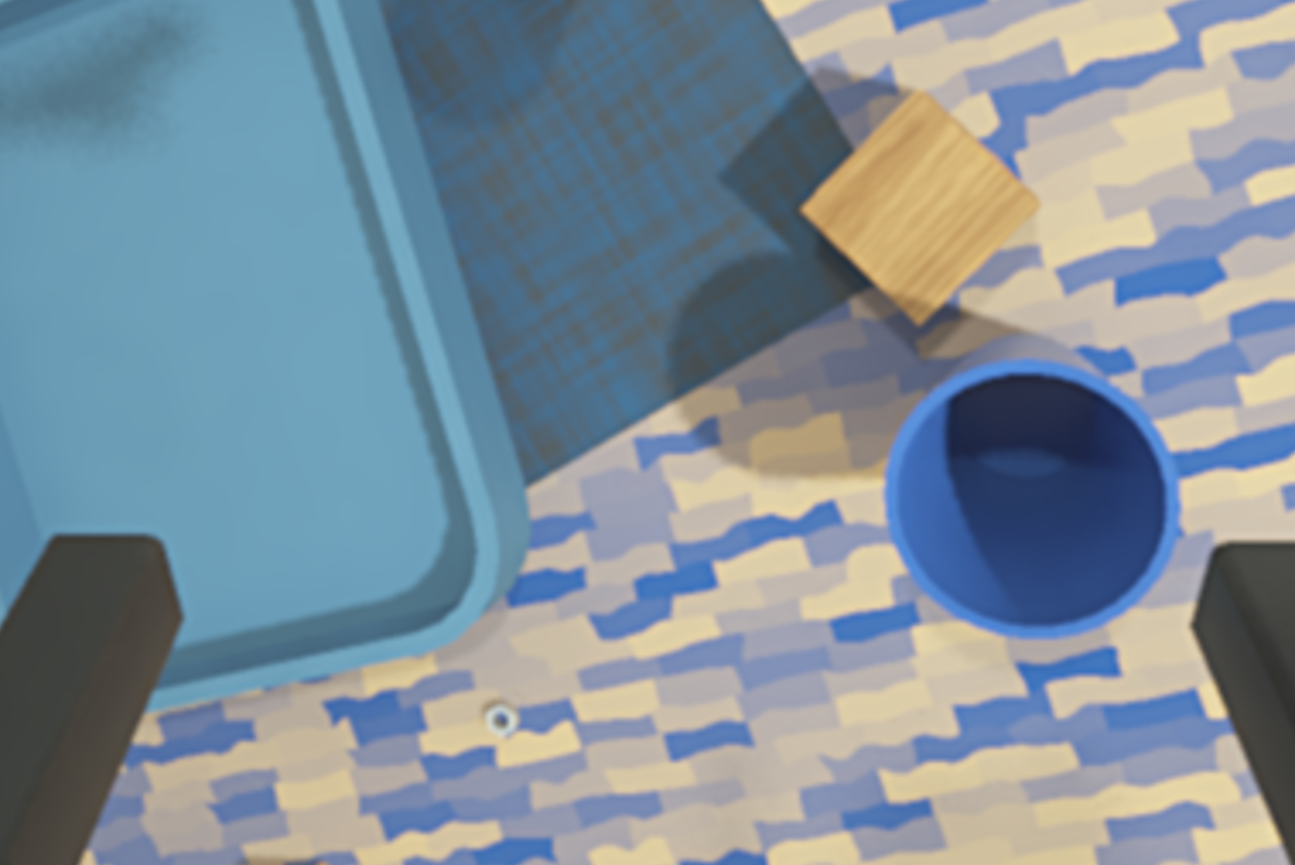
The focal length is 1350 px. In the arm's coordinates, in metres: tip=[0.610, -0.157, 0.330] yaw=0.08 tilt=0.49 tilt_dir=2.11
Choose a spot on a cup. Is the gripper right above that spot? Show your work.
Cup: pixel (1033, 494)
Spot straight below the gripper: (929, 237)
Gap right in the image ≈ 0.031 m
Gap up in the image ≈ -0.078 m
Image right, in the arm's axes = (cos(yaw), sin(yaw)) = (cos(0.08), sin(0.08)) = (0.997, 0.080)
Image up, in the arm's axes = (-sin(yaw), cos(yaw)) = (-0.080, 0.997)
Move = gap right · image right + gap up · image up = 0.031 · (0.997, 0.080) + (-0.078) · (-0.080, 0.997) = (0.037, -0.075) m
Target = tip + move = (0.610, -0.157) + (0.037, -0.075) = (0.647, -0.232) m
Distance to move = √(0.037² + (-0.075)²) = 0.084 m
Lined up (within 0.02 m)? 0.084 ≥ 0.02, so no
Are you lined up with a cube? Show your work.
Cube: pixel (920, 206)
Spot straight below the gripper: (929, 237)
Gap right in the image ≈ -0.002 m
Gap up in the image ≈ 0.008 m
Image right, in the arm's axes = (cos(yaw), sin(yaw)) = (cos(0.08), sin(0.08)) = (0.997, 0.080)
Image up, in the arm's axes = (-sin(yaw), cos(yaw)) = (-0.080, 0.997)
Move = gap right · image right + gap up · image up = -0.002 · (0.997, 0.080) + 0.008 · (-0.080, 0.997) = (-0.003, 0.008) m
Target = tip + move = (0.610, -0.157) + (-0.003, 0.008) = (0.607, -0.149) m
Distance to move = √((-0.003)² + 0.008²) = 0.009 m
Lined up (within 0.02 m)? 0.009 < 0.02, so yes
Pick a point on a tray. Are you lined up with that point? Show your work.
Tray: pixel (193, 292)
Spot straight below the gripper: (929, 237)
Gap right in the image ≈ -0.258 m
Gap up in the image ≈ -0.028 m
Image right, in the arm's axes = (cos(yaw), sin(yaw)) = (cos(0.08), sin(0.08)) = (0.997, 0.080)
Image up, in the arm's axes = (-sin(yaw), cos(yaw)) = (-0.080, 0.997)
Move = gap right · image right + gap up · image up = -0.258 · (0.997, 0.080) + (-0.028) · (-0.080, 0.997) = (-0.255, -0.049) m
Target = tip + move = (0.610, -0.157) + (-0.255, -0.049) = (0.355, -0.206) m
Distance to move = √((-0.255)² + (-0.049)²) = 0.260 m
Lined up (within 0.02 m)? 0.260 ≥ 0.02, so no
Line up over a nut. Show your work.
Nut: pixel (507, 709)
Spot straight below the gripper: (929, 237)
Gap right in the image ≈ -0.141 m
Gap up in the image ≈ -0.170 m
Image right, in the arm's axes = (cos(yaw), sin(yaw)) = (cos(0.08), sin(0.08)) = (0.997, 0.080)
Image up, in the arm's axes = (-sin(yaw), cos(yaw)) = (-0.080, 0.997)
Move = gap right · image right + gap up · image up = -0.141 · (0.997, 0.080) + (-0.170) · (-0.080, 0.997) = (-0.127, -0.181) m
Target = tip + move = (0.610, -0.157) + (-0.127, -0.181) = (0.483, -0.338) m
Distance to move = √((-0.127)² + (-0.181)²) = 0.221 m
Lined up already (within 0.02 m)? 0.221 ≥ 0.02, so no
